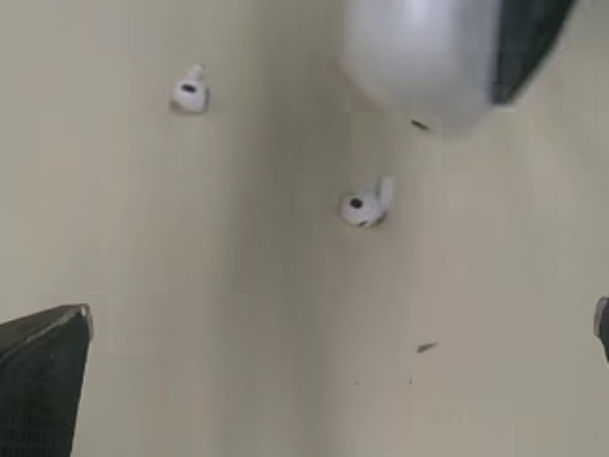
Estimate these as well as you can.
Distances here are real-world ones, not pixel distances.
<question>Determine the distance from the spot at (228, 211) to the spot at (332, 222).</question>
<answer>0.039 meters.</answer>
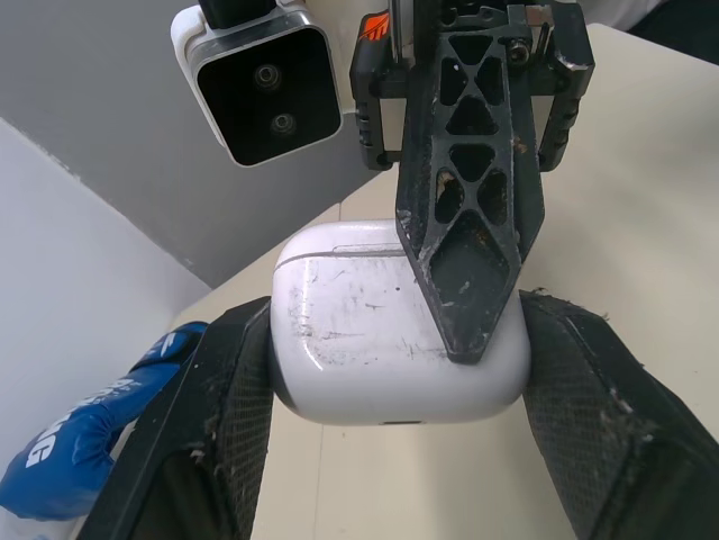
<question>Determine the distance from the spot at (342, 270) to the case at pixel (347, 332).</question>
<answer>0.014 meters.</answer>
